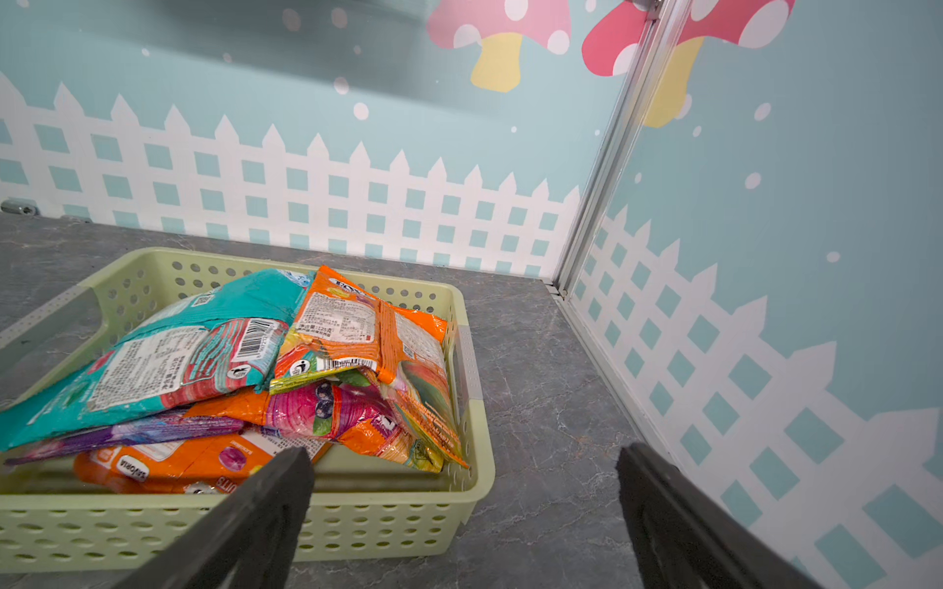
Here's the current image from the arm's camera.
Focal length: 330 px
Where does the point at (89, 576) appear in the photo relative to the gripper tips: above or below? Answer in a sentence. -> In the photo, the point at (89, 576) is below the gripper tips.
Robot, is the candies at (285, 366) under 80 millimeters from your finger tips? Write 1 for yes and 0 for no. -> 0
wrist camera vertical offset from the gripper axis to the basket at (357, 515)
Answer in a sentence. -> Moving 96 millimeters down aligns it.
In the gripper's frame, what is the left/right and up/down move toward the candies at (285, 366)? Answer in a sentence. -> The in-plane displacement from the gripper axis to the candies at (285, 366) amounts to 105 millimeters left and 35 millimeters down.
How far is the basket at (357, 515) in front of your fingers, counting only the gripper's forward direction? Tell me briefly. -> 46 millimeters from the fingertips.
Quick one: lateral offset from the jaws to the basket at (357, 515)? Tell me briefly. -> 59 millimeters left to line up with the basket at (357, 515).
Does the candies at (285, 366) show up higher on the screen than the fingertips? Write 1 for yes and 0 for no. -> 1.
